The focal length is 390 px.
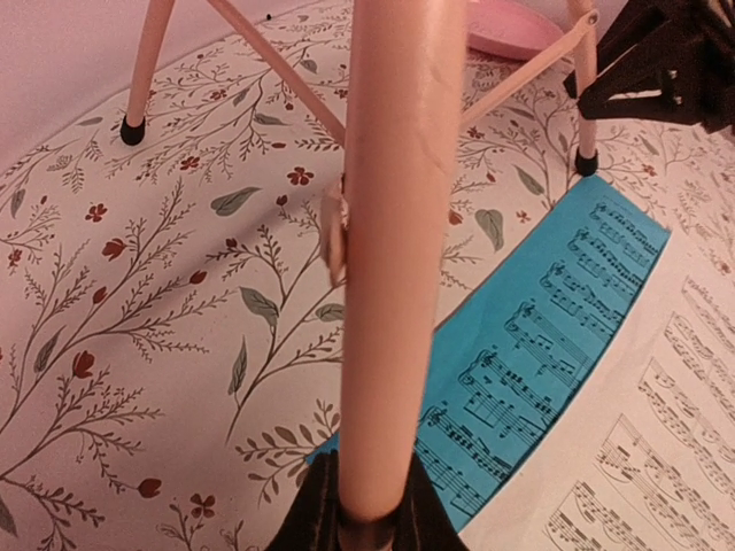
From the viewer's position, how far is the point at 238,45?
0.35 meters

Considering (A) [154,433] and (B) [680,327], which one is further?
(B) [680,327]

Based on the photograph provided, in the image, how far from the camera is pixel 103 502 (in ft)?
0.42

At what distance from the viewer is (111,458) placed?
0.464 ft

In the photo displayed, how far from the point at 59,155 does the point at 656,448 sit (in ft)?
1.53

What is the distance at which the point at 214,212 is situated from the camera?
22.3 centimetres

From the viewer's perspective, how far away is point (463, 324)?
19.4 cm

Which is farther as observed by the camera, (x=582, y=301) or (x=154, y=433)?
(x=582, y=301)

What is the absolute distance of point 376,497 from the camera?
0.209 feet

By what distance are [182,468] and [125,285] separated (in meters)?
0.11

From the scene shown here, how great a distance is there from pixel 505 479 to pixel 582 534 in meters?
0.05

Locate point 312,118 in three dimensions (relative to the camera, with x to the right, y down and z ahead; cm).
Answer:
(-3.9, -11.5, 28.0)

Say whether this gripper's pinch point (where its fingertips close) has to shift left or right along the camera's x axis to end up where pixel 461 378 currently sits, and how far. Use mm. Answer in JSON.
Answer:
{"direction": "right", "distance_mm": 46}

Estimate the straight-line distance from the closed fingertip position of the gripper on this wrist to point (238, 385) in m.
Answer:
0.10

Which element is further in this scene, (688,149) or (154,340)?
(688,149)

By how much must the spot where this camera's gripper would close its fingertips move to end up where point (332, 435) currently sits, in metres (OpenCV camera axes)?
(-0.014, 0.020, 0.066)

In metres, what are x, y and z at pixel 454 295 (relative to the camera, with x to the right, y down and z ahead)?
(0.047, 0.013, 0.203)

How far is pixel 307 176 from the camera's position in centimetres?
24.5

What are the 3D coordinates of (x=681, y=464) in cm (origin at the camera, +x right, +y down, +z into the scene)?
(17.7, 10.8, 15.0)

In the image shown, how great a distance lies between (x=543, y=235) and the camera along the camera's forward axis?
231 millimetres

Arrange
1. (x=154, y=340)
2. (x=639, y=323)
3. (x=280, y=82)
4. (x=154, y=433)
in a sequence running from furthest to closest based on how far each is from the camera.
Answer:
1. (x=280, y=82)
2. (x=639, y=323)
3. (x=154, y=340)
4. (x=154, y=433)

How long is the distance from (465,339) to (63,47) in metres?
0.41

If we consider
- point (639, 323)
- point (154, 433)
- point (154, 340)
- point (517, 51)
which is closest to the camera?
point (154, 433)

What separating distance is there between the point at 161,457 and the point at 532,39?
556 millimetres

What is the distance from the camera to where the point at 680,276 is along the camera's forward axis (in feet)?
0.73

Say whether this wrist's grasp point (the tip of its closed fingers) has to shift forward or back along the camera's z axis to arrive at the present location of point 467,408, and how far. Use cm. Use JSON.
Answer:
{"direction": "forward", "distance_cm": 7.6}

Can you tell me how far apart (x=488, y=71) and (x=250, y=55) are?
0.789 feet
